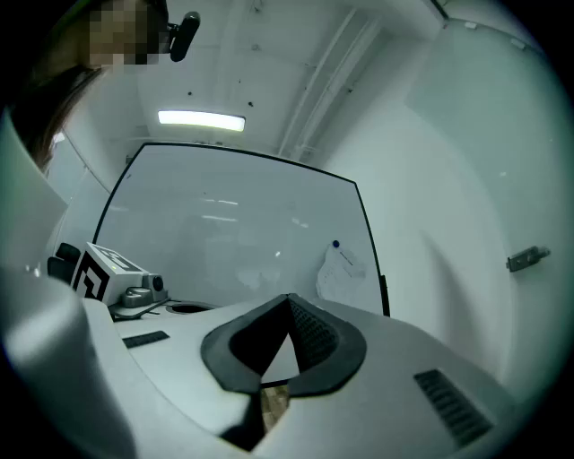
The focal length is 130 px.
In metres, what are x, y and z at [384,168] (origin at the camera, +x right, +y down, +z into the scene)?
(0.870, -0.543, 1.022)

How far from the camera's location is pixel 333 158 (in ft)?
5.841

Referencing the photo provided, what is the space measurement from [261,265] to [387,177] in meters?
1.254

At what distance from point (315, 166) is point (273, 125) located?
3.433ft

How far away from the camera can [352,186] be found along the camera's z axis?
2.519 feet

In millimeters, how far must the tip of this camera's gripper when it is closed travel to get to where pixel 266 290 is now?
317

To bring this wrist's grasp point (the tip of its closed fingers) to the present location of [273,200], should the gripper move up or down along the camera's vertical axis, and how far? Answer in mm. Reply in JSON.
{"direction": "up", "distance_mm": 161}

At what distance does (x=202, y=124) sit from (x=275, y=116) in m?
1.236

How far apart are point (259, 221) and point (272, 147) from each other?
2513 millimetres

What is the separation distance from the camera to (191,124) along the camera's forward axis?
1194 mm

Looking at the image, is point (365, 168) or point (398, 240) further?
point (365, 168)

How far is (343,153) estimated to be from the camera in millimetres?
1568

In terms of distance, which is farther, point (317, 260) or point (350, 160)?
point (350, 160)

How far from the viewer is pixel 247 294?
0.363 meters

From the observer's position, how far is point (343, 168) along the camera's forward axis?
1.561 m

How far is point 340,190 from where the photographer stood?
70.1 cm

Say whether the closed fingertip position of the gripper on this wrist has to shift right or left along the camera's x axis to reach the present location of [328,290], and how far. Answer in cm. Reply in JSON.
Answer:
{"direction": "right", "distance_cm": 15.0}

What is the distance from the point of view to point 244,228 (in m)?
0.440

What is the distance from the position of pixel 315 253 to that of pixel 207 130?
2814 mm

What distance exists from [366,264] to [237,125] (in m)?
1.936

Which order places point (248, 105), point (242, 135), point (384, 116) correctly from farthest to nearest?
point (242, 135), point (248, 105), point (384, 116)

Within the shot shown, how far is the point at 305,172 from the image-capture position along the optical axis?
0.656 meters

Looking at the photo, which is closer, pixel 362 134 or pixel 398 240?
pixel 398 240

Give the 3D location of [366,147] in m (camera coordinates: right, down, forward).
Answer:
(0.842, -0.871, 1.222)

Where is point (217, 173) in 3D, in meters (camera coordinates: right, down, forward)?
(-0.284, -0.217, 0.484)

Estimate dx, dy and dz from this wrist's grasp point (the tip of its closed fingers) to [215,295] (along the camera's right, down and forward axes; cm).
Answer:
(-19.7, 13.7, 22.3)

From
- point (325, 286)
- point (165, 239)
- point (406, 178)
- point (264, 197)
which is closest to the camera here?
point (165, 239)
